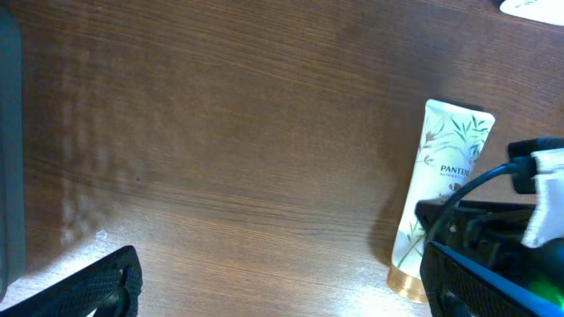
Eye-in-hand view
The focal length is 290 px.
To be in line with the tube seen at (456, 127), the fingertips should slide 0.18 m to the right.
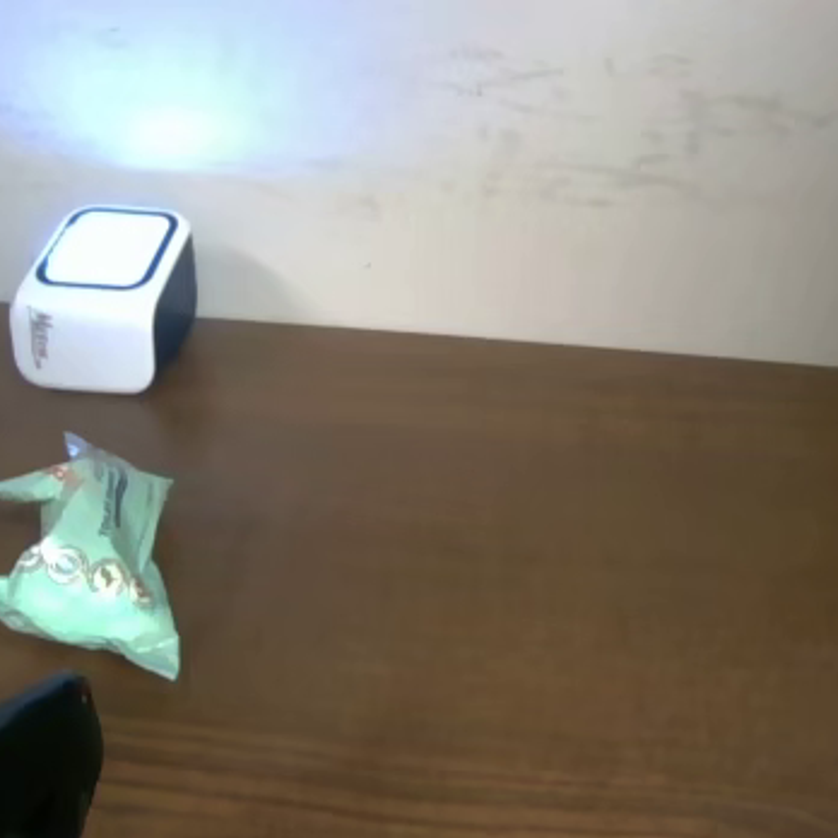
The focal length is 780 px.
To be in line with the green packet, the fingertips should slide 0.15 m to the left.
